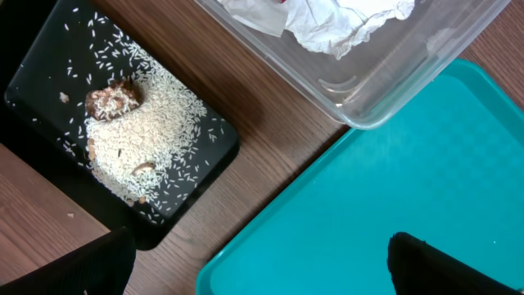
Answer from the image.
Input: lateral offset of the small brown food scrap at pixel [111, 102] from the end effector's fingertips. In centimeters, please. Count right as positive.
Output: -16.2
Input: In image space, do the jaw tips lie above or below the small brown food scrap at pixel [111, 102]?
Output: below
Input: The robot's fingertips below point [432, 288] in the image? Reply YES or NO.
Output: NO
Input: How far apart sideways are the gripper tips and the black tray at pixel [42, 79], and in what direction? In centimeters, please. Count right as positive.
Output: -26.0
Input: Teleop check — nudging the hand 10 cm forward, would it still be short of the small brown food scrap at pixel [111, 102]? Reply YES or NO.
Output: YES
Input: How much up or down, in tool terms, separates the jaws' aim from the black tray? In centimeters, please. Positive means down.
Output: -0.9
